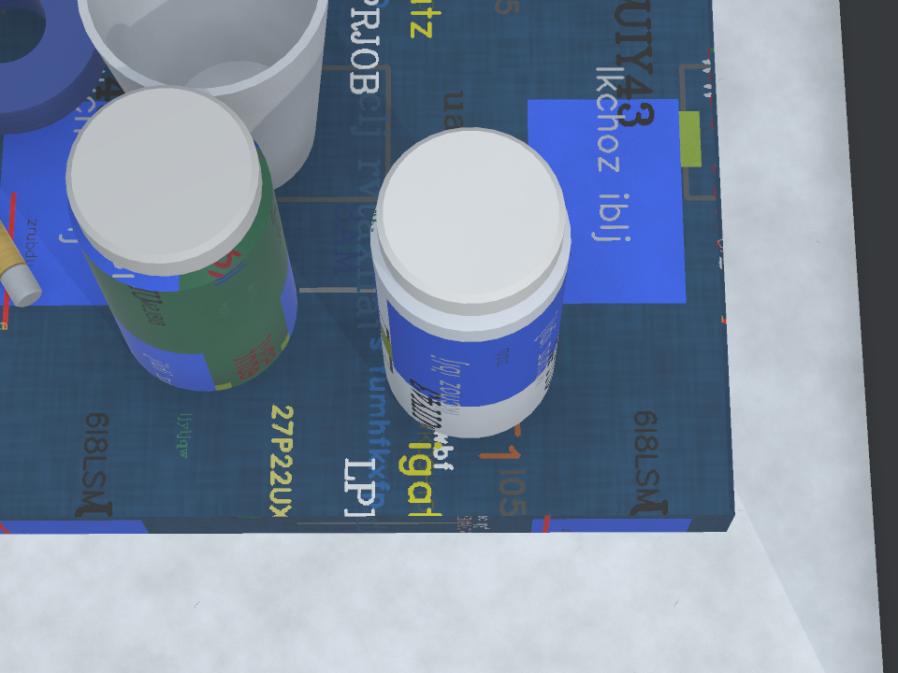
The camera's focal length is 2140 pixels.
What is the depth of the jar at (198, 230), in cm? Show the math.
True size ≈ 6.2 cm
Edges: (96, 280), (274, 194)
Apparent size = √((274 − 96)² + (280 − 194)²) = 198 px
Distance from the camera = focal length × true size / apparent size = 2140 × 6.2 / 198 = 67.0 cm
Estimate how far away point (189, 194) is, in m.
0.64
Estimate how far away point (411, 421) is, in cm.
75.3
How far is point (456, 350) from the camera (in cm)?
65.1
